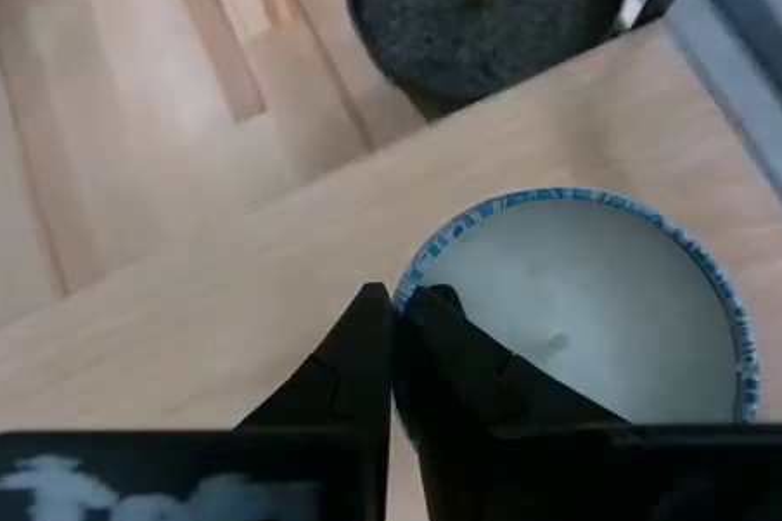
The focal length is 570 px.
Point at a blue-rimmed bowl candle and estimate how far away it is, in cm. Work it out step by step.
Location: (587, 283)
Endpoints: (449, 223), (756, 370)
Apparent size = sqrt((756 - 449)^2 + (370 - 223)^2) = 340 px
Physical size: about 6.4 cm
Distance from the camera = focal length * physical size / apparent size = 570 * 6.4 / 340 = 10.7 cm
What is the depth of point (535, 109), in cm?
17.5
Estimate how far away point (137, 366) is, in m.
0.179
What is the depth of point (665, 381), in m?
0.111
